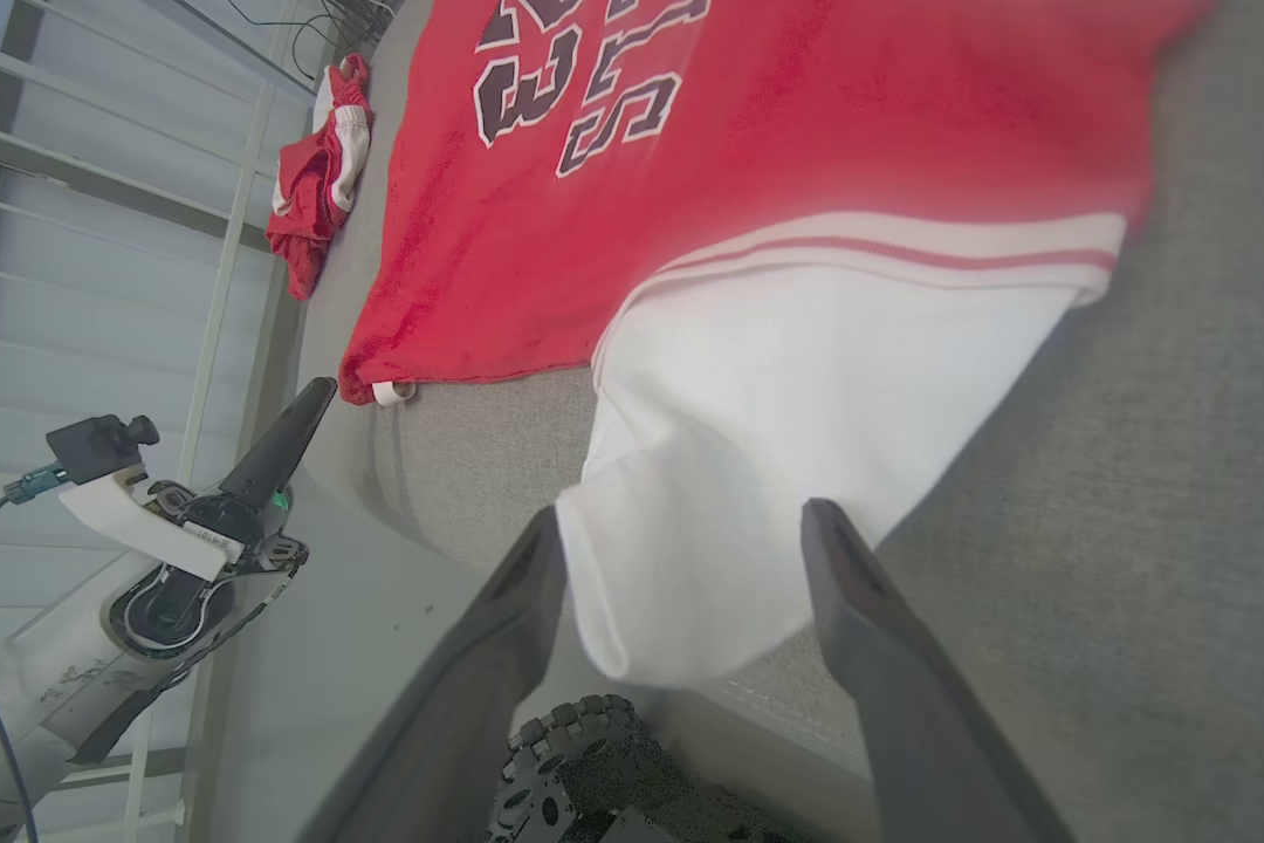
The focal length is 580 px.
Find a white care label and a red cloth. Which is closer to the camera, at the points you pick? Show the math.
White care label: at (199, 530), depth ~ 31.1 cm
Red cloth: at (631, 130), depth ~ 21.1 cm
Compare the depths: 21.1 < 31.1
Closer to the camera: red cloth
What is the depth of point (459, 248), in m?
0.297
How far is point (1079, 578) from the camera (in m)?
0.112
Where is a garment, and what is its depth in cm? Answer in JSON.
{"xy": [320, 168], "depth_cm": 47.7}
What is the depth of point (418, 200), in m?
0.330
